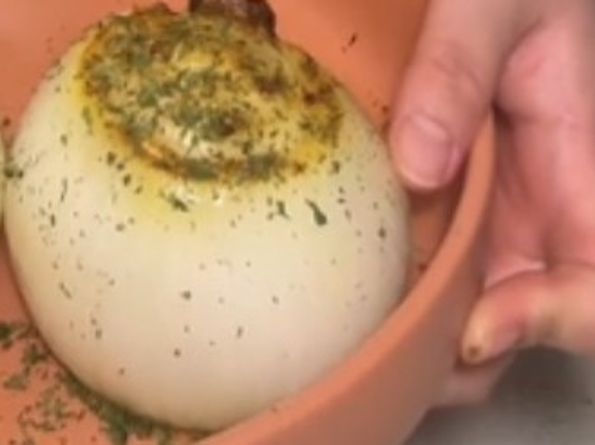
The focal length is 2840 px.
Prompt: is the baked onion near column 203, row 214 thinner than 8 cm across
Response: No

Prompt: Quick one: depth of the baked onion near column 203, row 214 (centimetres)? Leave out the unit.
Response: 68.6

